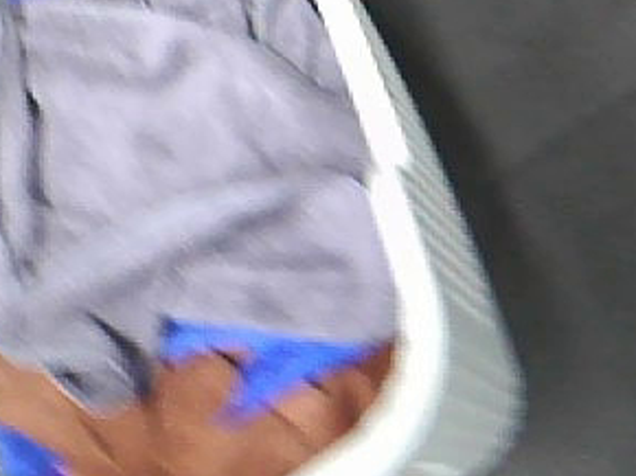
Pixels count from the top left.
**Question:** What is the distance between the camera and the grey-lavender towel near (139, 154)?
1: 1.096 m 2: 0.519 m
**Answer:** 2

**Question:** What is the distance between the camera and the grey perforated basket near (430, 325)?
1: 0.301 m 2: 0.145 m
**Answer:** 1

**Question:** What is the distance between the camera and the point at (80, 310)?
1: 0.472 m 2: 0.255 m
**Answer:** 1

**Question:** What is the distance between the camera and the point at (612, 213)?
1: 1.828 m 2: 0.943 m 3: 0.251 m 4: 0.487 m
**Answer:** 4

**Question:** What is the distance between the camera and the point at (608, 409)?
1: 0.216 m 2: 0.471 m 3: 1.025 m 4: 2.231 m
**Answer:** 2

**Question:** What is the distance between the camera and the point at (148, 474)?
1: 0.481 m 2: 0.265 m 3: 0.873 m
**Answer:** 1

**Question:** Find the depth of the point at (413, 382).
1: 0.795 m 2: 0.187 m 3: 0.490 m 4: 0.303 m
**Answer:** 4

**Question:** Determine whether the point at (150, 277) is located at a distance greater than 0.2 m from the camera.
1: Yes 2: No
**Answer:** 1

